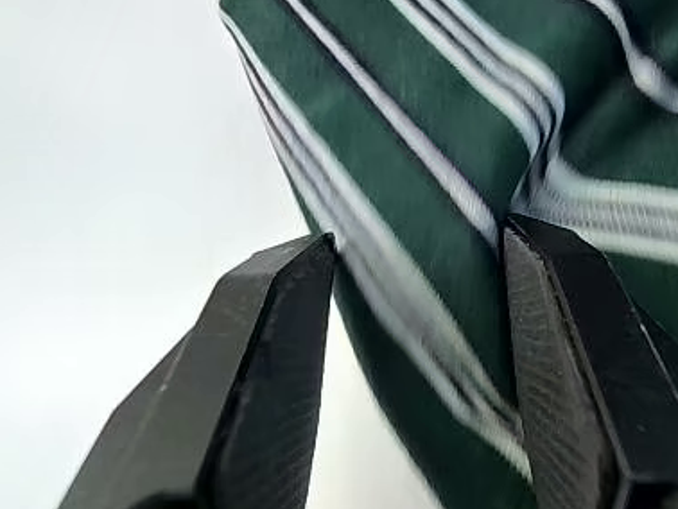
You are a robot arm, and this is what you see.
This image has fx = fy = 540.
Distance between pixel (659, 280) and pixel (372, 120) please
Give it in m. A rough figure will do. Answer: Around 0.06 metres, point to point.
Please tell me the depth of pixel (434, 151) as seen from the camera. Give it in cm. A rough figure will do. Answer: Looks like 10 centimetres.
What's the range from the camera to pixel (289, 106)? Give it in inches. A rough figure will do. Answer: Pixel (289, 106) sits about 5 inches away.
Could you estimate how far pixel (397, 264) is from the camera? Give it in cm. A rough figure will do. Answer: The camera is 10 centimetres from pixel (397, 264).
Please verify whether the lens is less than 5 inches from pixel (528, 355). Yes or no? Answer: yes
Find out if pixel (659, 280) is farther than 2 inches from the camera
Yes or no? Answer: yes
